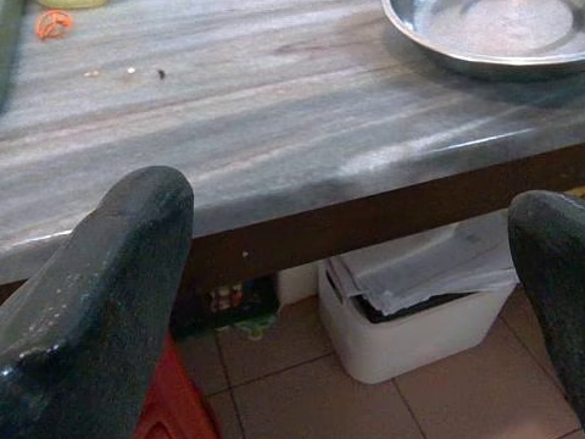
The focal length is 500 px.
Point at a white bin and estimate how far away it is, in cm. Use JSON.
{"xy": [375, 353], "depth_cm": 80.9}
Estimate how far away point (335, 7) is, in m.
0.351
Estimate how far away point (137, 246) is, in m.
0.071
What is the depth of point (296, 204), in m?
0.200
